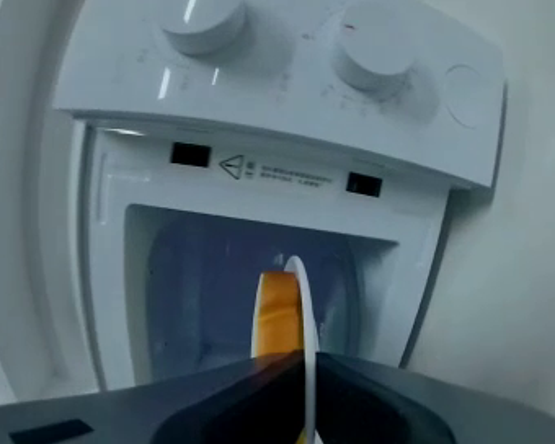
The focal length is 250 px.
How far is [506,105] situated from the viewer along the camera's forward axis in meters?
0.127

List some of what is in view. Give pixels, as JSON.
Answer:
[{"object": "white plate", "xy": [306, 302]}, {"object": "bread", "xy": [275, 317]}]

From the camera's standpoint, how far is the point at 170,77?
0.100m

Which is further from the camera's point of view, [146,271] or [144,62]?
[146,271]

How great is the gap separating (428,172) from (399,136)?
0.034 m

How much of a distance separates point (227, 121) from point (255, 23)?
48 mm

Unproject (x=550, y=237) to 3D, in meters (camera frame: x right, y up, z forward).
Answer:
(0.155, -0.008, 0.090)

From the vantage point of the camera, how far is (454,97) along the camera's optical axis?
0.107 metres

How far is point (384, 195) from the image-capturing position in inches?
5.79

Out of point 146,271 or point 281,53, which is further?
point 146,271

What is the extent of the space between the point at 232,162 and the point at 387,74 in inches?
3.57

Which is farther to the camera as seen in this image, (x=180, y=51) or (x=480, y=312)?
(x=480, y=312)

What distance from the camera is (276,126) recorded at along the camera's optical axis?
107 mm

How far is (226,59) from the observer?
10.0cm

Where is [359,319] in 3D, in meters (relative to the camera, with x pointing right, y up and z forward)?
(0.072, -0.088, 0.204)

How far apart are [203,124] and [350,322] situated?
195 mm

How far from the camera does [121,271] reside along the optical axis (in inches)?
5.73

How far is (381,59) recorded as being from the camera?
3.56 inches
